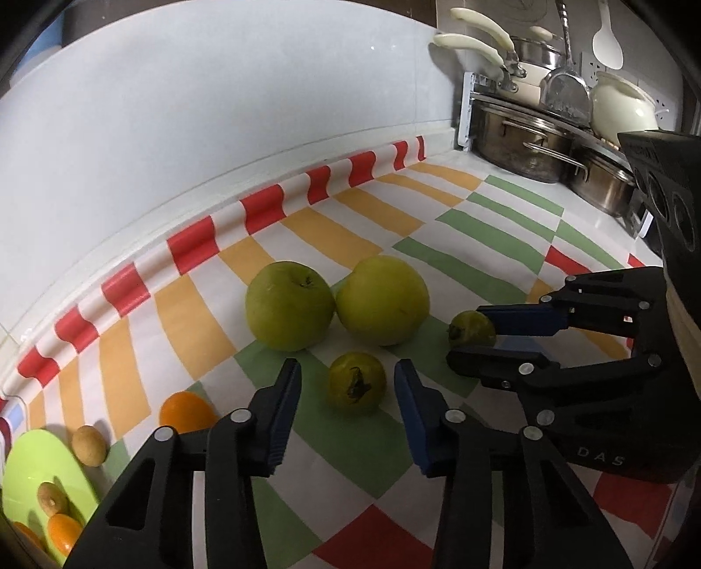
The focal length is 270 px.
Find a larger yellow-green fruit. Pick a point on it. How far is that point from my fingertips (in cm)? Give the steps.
Where the fingertips would meet: at (346, 367), depth ≈ 13.1 cm
Larger yellow-green fruit: at (383, 299), depth ≈ 12.8 cm
Forward = object depth - fingertip depth = 12.8 - 13.1 = -0.3 cm
Right of the fingertips ≈ 1.8 cm
Down from the fingertips ≈ -3.4 cm
Straight-line distance = √(forward² + right² + down²) = √((-0.3)² + 1.8² + (-3.4)²) = 3.9 cm
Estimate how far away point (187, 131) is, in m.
0.165
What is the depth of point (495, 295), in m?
0.179
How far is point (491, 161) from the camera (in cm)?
40.3
